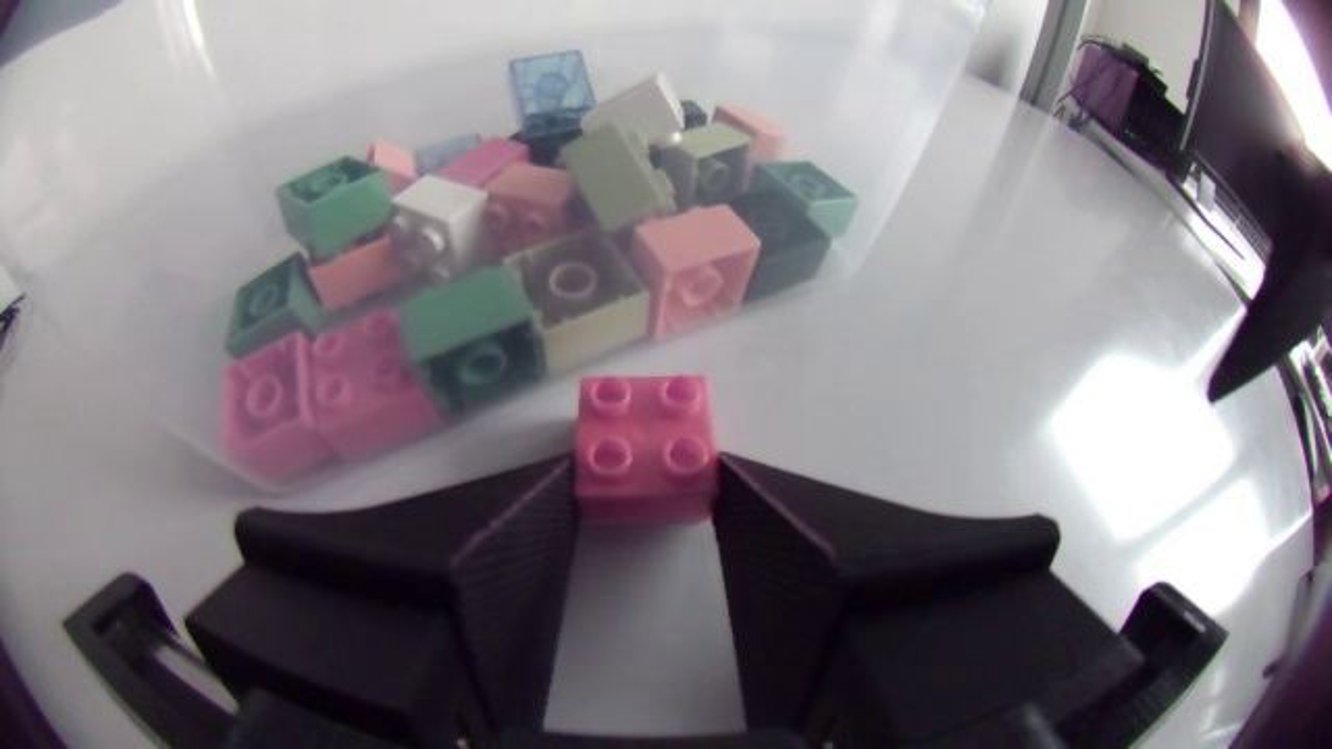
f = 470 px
Q: I need the width of the pink brick.
[A] 12 mm
[B] 19 mm
[C] 7 mm
[D] 31 mm
A: D
Q: Could you estimate how far the pink brick is from the camera?
[A] 102 mm
[B] 64 mm
A: A
